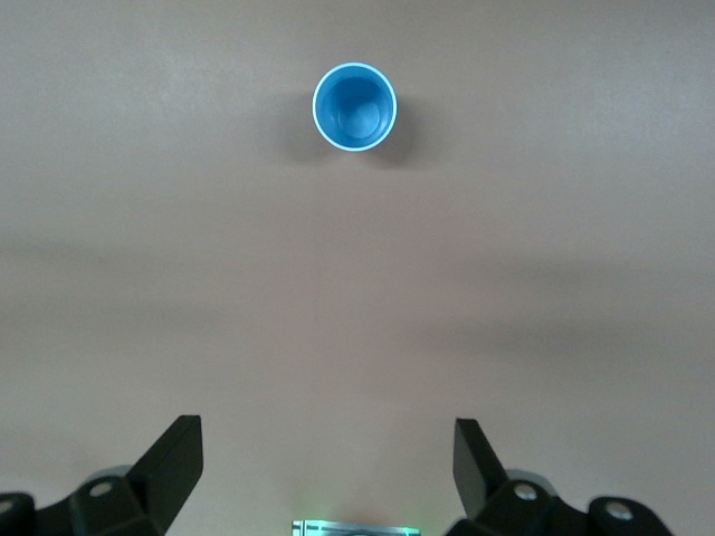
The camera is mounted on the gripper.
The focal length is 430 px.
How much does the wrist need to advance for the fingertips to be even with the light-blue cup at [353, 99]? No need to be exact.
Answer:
Roughly 0.35 m ahead of the tips.
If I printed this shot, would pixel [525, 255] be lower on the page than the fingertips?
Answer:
No.
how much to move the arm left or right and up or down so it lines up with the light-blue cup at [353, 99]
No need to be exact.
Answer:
Adjust 0.01 m right and 0.21 m up.
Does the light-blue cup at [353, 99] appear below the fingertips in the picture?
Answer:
No.
